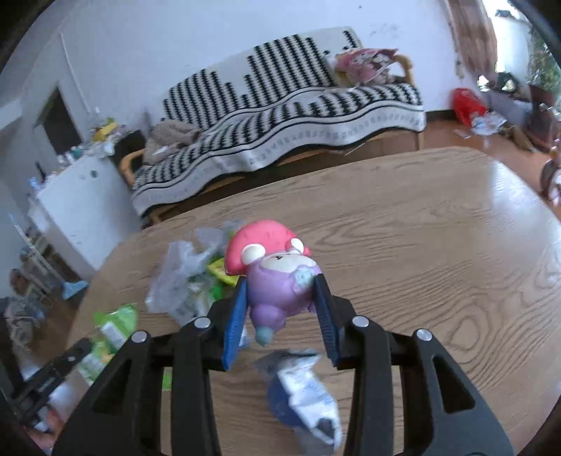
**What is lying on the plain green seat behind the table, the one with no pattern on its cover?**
The seat's cover isn't plain green; it has a black and white pattern, and a pink patterned cushion is lying on it.

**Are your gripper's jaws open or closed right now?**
They are open, with a gap between the two black fingers.

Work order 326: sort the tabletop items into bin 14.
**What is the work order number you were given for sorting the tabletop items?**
The work order number is 326.

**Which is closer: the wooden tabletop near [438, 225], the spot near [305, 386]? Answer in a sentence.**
When the wooden tabletop near [438, 225] and the spot near [305, 386] are compared by distance to the camera, the closer is the spot near [305, 386].

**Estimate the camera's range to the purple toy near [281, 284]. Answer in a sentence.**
Measured from the camera, the purple toy near [281, 284] is 0.110 m away.

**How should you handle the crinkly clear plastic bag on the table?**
Pinch it gently by a loose fold and lift slowly, since thin plastic can slip or tear.

